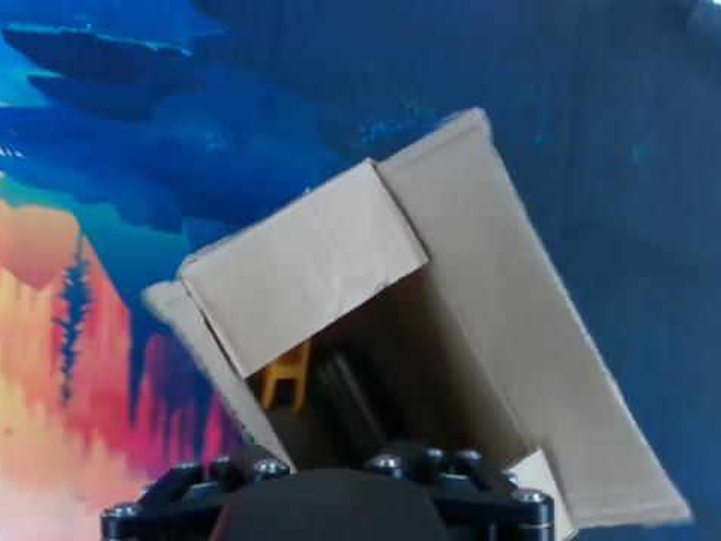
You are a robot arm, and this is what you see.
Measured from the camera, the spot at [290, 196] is 18 in away.
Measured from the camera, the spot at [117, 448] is 17 in away.
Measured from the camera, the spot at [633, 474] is 12 in away.
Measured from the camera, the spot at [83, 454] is 17 in away.
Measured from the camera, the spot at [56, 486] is 17 in away.
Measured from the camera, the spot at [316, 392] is 17 in away.
